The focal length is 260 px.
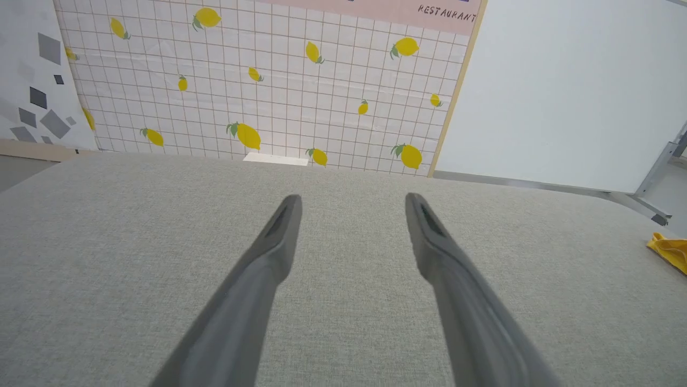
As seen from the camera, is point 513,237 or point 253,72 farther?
point 253,72

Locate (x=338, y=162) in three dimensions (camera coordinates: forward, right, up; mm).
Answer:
(959, -13, 81)

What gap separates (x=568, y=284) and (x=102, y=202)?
52.9cm

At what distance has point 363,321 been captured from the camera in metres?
0.21

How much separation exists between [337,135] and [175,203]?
0.67 meters

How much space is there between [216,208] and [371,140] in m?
0.70

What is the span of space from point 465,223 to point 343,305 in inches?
8.23

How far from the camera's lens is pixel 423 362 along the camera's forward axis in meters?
0.19

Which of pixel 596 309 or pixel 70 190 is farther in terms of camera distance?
pixel 70 190

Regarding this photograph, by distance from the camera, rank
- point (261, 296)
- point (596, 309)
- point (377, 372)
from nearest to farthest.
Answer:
point (261, 296) < point (377, 372) < point (596, 309)

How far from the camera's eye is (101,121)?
0.91m

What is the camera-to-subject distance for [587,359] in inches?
7.92

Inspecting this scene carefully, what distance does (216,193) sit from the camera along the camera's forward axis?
0.34m

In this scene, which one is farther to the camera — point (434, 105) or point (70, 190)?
point (434, 105)

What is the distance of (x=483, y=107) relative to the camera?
1.04m

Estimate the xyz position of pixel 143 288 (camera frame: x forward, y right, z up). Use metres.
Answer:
(0.207, -0.162, -0.086)

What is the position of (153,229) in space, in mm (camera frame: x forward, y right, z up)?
(267, -196, -47)

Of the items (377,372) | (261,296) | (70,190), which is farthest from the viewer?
(70,190)

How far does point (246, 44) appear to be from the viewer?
781 millimetres

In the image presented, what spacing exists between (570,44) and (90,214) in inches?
55.15

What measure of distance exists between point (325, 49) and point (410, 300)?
765mm

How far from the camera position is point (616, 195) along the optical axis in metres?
1.23

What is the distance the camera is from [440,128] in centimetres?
90.8
